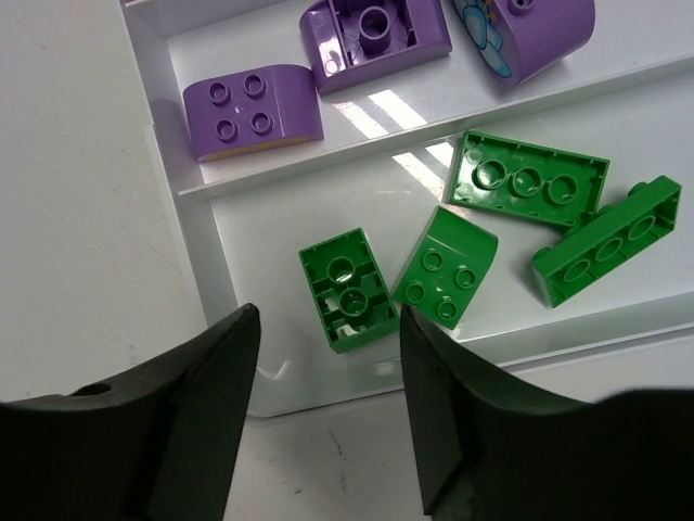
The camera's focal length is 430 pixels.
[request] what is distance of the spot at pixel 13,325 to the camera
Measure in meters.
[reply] ~0.235 meters
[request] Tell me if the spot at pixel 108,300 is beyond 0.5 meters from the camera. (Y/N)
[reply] N
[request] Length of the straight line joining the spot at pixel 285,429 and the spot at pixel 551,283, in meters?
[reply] ~0.154 meters
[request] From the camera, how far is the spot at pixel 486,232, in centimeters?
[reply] ~19.3 centimeters
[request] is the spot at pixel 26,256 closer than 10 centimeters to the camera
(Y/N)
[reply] N
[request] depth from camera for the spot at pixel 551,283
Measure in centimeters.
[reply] ~18.8 centimeters
